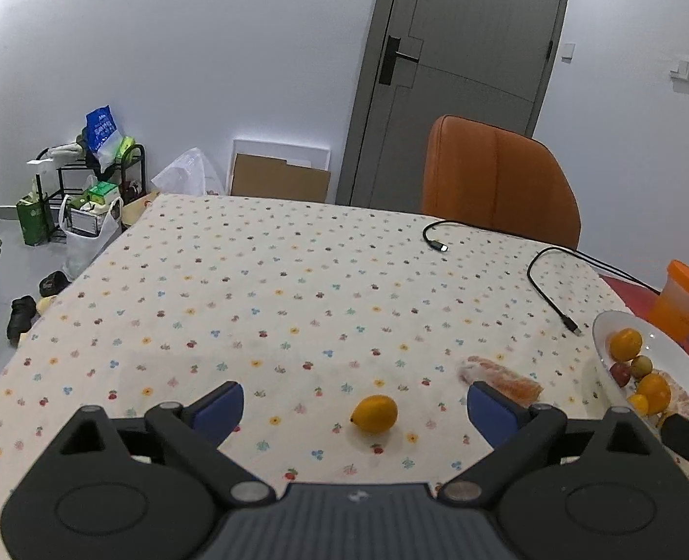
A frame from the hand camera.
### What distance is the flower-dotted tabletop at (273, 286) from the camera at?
33.1 cm

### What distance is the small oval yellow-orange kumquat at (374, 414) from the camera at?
21.1 cm

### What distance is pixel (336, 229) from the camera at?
45.1 cm

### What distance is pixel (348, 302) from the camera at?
32.9 cm

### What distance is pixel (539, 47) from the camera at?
130.0 cm

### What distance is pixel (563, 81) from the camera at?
126.5 cm

